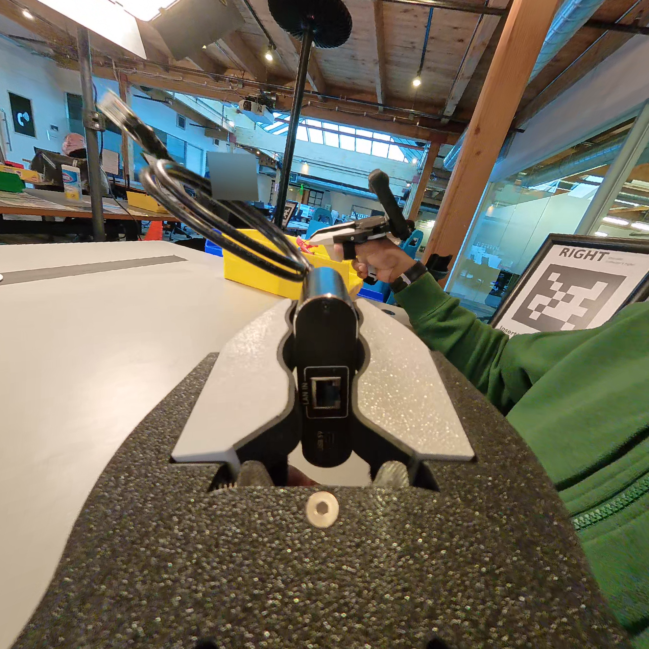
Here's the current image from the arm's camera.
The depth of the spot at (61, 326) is 12 inches.
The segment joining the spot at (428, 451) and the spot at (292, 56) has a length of 256 inches.
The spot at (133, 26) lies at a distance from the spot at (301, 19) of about 45 inches.
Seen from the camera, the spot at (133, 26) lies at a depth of 23 inches.
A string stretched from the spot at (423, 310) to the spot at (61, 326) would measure 20 inches.
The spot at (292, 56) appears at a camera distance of 182 inches.
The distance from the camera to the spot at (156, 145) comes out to 4 inches.
